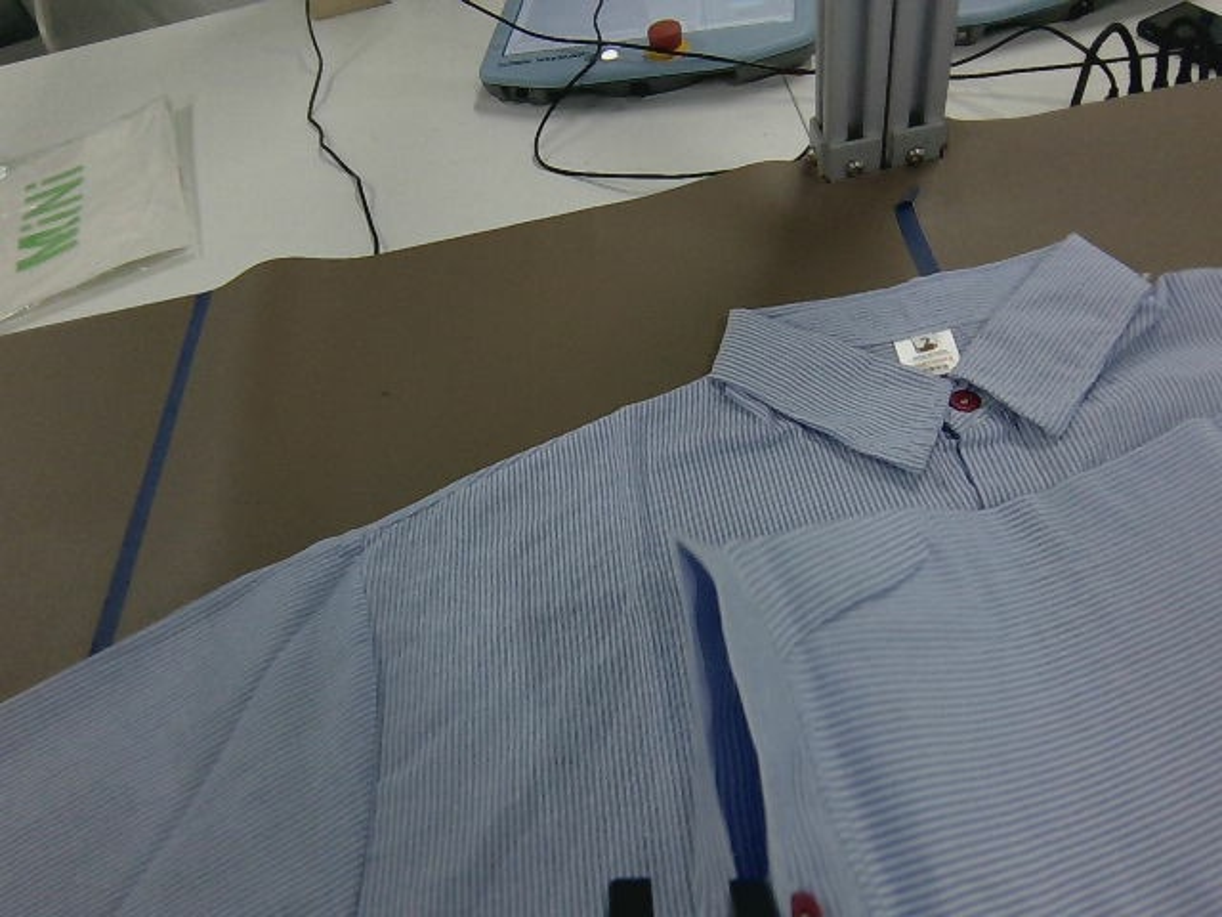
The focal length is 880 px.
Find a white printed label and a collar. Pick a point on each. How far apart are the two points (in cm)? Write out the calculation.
White printed label: pixel (927, 352), depth ≈ 40.0 cm
Collar: pixel (1054, 306), depth ≈ 40.0 cm
Difference across the image ≈ 6.2 cm
Depth difference = 40.0 − 40.0 = 0.0 cm
Distance = √(difference across the image² + depth difference²) = √(6.2² + 0.0²) = 6.2 cm
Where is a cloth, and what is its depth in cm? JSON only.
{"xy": [527, 768], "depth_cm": 31.4}
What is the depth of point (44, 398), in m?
0.496
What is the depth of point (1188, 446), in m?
0.346
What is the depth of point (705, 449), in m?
0.389
